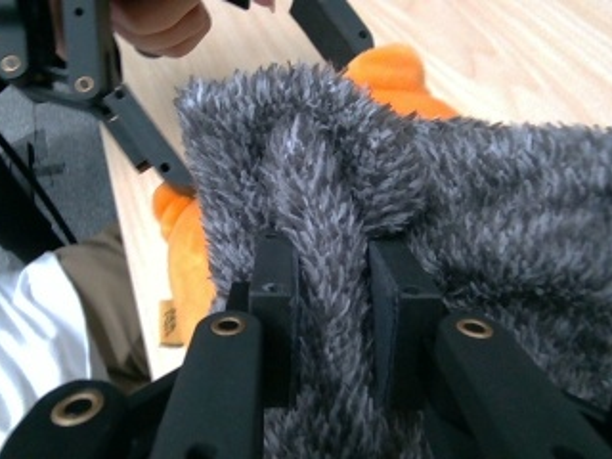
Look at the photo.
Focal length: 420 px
Operator: Compute the depth of the grey fuzzy cloth at pixel <513, 218> in camera coordinates. A rough figure will do. Say it as you would aloud.
Robot: eighty-eight millimetres
Operator: What's the spatial distance between the point at <251, 33> and the grey fuzzy cloth at pixel <513, 218>? A rough figure will do. Say it as you would aloud.
Robot: two hundred eighty-five millimetres
Operator: Work out how far the point at <591, 180> is from the camera's viewpoint. A rough figure will do. Say it as you would aloud.
Robot: eighty-five millimetres
Operator: Which object lies further away from the lens, the point at <77, 56> or the point at <159, 341>?
Robot: the point at <159, 341>
Operator: I need to know if the point at <603, 83> is closer than 100 millimetres to the camera. Return a boolean.
Robot: false
Operator: how far away is the point at <549, 167> from the camera in this shot
A rough figure will do. Say it as you would aloud.
Robot: eighty-six millimetres
Operator: Which of the point at <542, 108> and the point at <251, 33> is at the greater distance from the camera?
Robot: the point at <251, 33>
